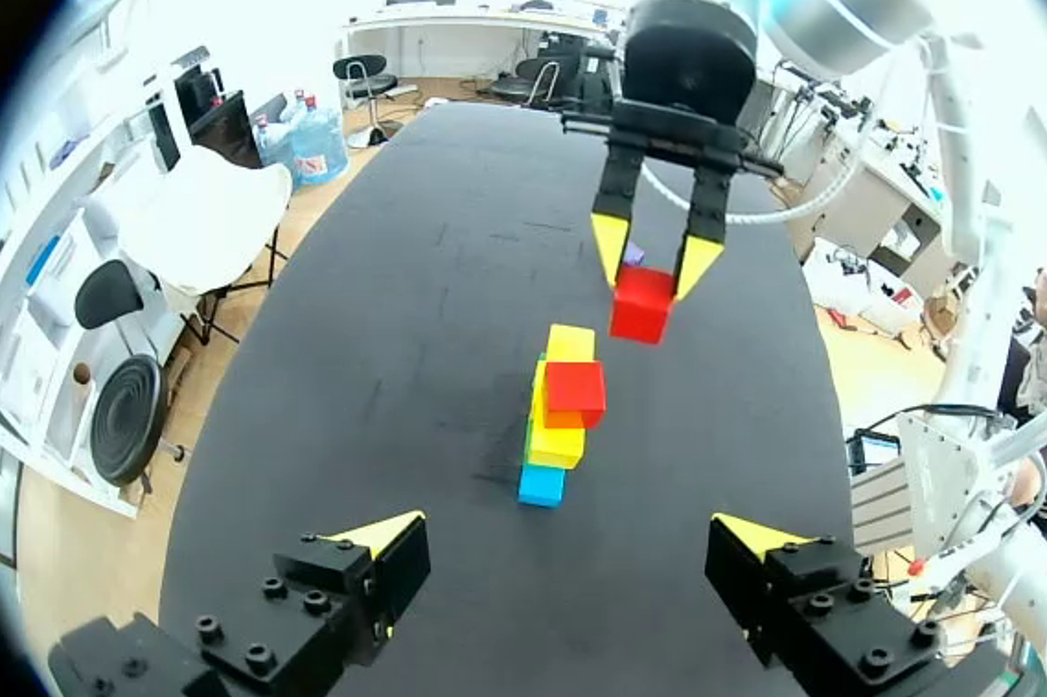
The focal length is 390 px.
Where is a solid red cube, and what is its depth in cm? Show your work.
Pixel: (644, 291)
Edges: (634, 339), (648, 268)
Apparent size = sqrt((648 - 634)**2 + (339 - 268)**2) = 72 px
Real size ~ 4.1 cm
Depth = focal length * real size / apparent size = 390 * 4.1 / 72 = 22.2 cm
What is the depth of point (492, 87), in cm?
174.8
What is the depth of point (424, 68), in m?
2.331
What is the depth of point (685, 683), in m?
0.231
